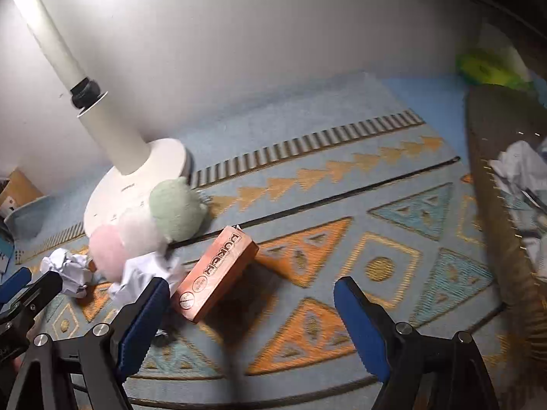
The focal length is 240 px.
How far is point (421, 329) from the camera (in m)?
0.099
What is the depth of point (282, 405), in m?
0.100
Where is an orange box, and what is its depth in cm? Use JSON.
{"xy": [216, 274], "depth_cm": 12.1}
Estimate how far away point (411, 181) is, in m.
0.157
